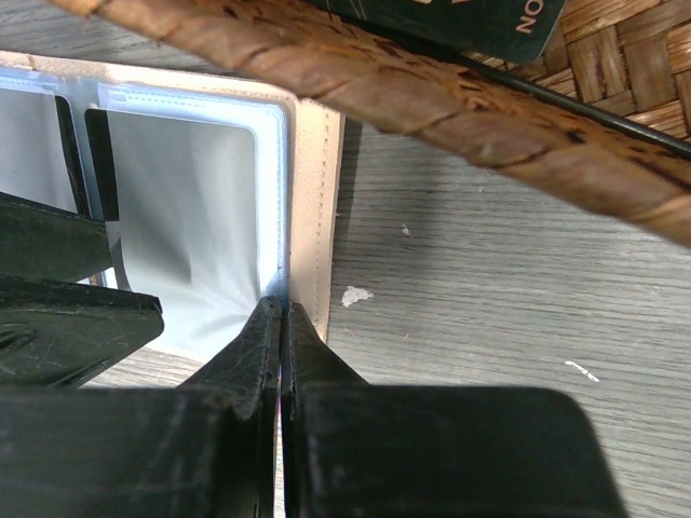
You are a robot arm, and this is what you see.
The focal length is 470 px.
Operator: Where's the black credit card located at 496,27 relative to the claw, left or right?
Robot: For the black credit card located at 496,27, it's right.
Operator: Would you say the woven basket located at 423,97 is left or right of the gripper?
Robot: The woven basket located at 423,97? right.
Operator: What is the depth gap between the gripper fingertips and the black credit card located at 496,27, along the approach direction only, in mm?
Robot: It's 5mm.
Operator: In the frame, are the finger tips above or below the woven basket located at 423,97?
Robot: In the frame, the finger tips are below the woven basket located at 423,97.
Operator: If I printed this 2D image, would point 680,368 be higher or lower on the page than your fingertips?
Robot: Point 680,368 is lower in the 2D image.
